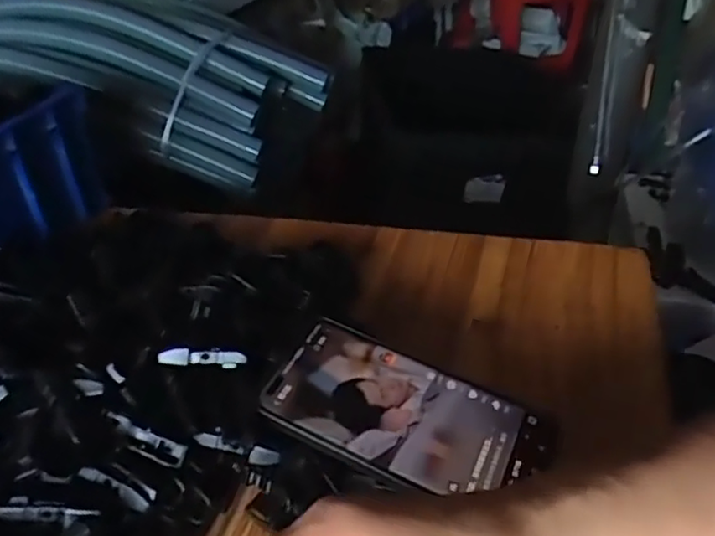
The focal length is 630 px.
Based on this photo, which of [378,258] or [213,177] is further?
[213,177]

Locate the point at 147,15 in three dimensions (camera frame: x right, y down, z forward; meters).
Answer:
(-0.272, -0.329, 0.819)

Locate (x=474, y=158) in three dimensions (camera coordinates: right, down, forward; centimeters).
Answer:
(24.6, -22.9, 130.7)

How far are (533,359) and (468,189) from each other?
3.124 ft

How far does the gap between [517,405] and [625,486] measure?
111 millimetres

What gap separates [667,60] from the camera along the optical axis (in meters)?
1.053

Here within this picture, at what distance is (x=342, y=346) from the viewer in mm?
392

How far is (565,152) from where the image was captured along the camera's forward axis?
1181 mm

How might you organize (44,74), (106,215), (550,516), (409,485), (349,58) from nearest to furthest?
(550,516)
(409,485)
(106,215)
(44,74)
(349,58)

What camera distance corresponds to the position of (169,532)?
345mm

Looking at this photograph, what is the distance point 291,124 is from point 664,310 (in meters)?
0.954

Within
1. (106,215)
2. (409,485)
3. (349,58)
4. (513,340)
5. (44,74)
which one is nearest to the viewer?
(409,485)

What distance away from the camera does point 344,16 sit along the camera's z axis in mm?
1619

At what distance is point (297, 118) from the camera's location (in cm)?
147.5

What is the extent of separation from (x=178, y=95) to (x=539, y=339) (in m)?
0.545

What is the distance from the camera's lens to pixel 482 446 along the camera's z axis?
1.152 ft

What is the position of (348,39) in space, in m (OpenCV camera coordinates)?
(-0.023, -0.592, 1.617)

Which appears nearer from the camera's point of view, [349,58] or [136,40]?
[136,40]

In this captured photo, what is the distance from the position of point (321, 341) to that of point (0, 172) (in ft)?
1.059

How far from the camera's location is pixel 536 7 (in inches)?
91.80

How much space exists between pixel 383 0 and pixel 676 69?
3.727 ft

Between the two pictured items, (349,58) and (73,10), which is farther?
(349,58)

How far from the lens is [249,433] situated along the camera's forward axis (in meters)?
0.354
